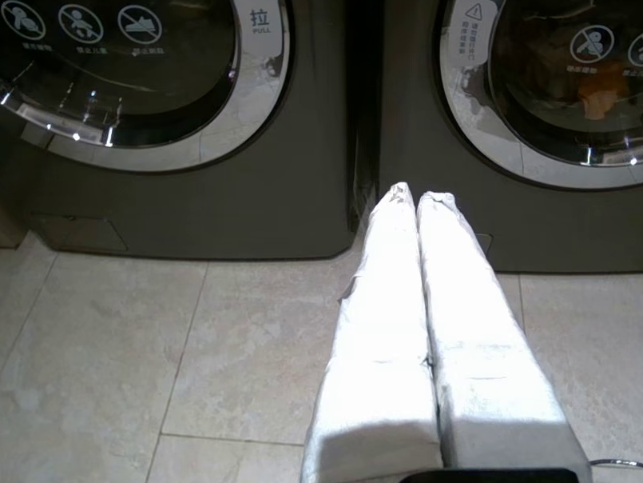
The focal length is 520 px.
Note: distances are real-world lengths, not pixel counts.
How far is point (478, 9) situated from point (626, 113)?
0.294 m

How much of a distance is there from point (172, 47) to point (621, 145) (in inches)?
26.18

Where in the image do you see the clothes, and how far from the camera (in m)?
[595,95], 0.698 m

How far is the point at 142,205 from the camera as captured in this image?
98.3 centimetres

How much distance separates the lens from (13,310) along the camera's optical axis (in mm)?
1102

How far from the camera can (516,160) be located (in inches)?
30.91

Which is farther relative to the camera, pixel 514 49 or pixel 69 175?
pixel 69 175

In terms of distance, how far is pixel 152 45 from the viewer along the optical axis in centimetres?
71.0

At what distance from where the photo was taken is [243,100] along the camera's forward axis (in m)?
0.762

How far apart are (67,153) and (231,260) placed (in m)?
0.392

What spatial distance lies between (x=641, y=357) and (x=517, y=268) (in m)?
0.287

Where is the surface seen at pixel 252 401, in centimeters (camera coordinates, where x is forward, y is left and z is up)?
(96.5, 12.6, -29.1)

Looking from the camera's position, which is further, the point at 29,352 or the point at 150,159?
the point at 29,352

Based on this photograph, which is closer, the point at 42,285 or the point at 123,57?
the point at 123,57

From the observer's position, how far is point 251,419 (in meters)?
0.946

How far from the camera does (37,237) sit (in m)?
1.200

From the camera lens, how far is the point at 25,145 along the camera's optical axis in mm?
873

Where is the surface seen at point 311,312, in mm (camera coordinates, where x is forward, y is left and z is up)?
(1058, 20, -142)
